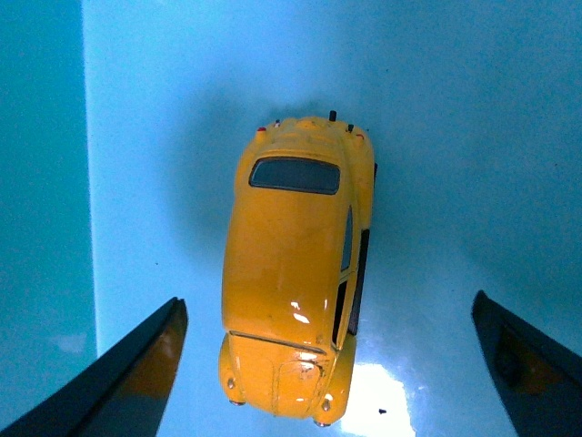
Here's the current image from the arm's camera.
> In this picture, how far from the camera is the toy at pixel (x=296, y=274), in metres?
About 0.093 metres
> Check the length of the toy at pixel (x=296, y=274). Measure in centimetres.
About 9.1 centimetres
